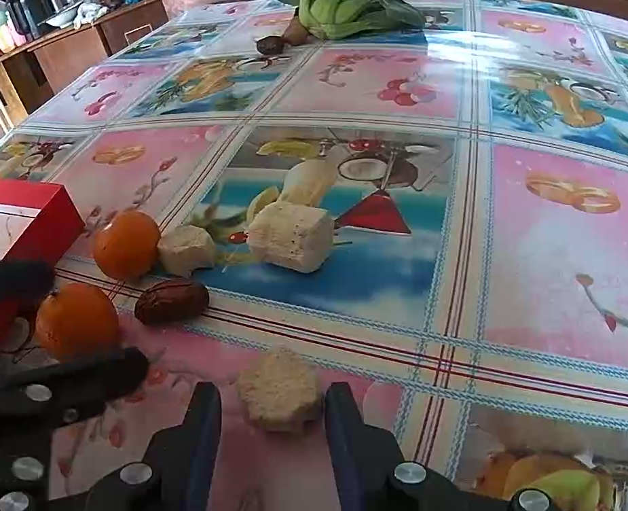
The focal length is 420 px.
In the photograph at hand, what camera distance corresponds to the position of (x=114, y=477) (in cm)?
6.8

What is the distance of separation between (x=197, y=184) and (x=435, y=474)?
0.20 metres

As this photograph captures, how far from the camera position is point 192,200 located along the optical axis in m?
0.22

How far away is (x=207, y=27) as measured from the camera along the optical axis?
19.46 inches

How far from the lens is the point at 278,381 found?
12.0 centimetres

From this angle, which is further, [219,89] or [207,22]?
[207,22]

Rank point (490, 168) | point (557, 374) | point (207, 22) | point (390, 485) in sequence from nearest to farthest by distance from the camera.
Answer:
point (390, 485) → point (557, 374) → point (490, 168) → point (207, 22)

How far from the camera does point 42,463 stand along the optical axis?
7.2 centimetres

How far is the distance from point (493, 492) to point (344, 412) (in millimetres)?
53

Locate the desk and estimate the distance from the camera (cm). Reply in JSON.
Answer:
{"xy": [583, 268], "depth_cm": 14.9}

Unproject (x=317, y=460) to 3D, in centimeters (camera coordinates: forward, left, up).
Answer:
(11.5, -0.2, -6.1)

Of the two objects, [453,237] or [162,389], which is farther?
[453,237]

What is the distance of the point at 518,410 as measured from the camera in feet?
0.38

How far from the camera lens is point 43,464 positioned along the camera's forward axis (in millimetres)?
73

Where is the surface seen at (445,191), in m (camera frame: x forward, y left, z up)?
(0.191, -0.063, 0.031)

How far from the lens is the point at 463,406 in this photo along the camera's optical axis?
4.73 inches

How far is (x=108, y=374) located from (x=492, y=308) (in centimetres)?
13.5

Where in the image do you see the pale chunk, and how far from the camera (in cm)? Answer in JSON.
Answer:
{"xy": [281, 389], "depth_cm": 11.8}

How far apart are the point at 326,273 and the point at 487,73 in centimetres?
23.0
